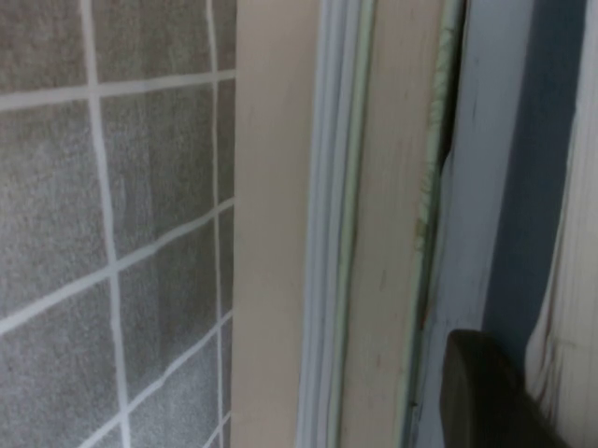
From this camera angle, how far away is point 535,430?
0.250 feet

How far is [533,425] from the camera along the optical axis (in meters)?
0.078

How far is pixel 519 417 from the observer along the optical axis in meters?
0.079

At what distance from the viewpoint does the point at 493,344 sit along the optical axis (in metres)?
0.103

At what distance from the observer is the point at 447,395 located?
0.110 metres

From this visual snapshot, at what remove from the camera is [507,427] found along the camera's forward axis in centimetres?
7.7
